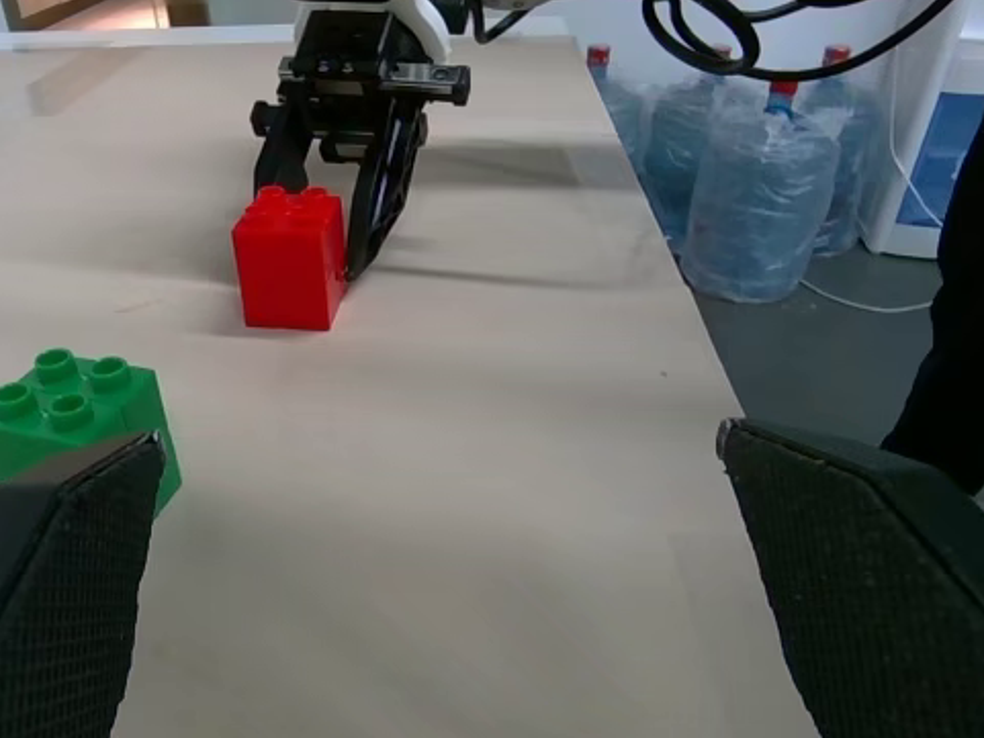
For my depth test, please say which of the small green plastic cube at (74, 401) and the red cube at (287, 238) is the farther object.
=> The red cube.
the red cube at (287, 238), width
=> 0.037 m.
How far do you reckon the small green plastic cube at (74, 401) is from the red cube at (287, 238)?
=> 0.101 m.
